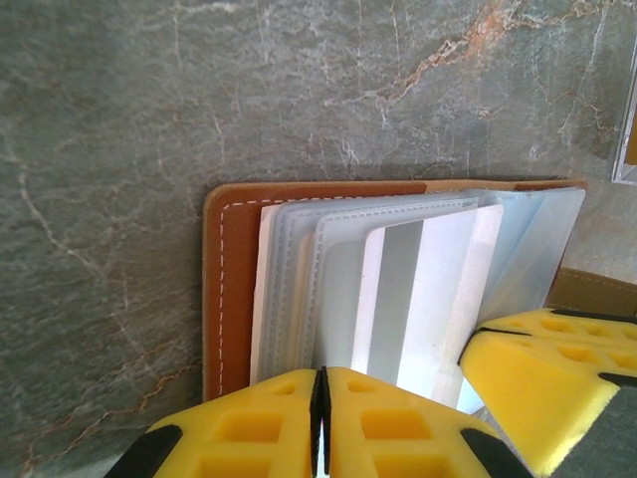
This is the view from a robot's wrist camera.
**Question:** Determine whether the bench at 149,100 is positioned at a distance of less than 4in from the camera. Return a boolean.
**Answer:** true

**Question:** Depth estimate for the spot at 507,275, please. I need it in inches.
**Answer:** 5.3in

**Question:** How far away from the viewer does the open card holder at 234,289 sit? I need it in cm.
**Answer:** 7.9cm

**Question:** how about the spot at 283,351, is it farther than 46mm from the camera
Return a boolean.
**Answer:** true

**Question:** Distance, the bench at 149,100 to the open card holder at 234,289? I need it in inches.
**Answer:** 1.5in

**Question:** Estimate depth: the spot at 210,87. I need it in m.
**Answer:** 0.066m

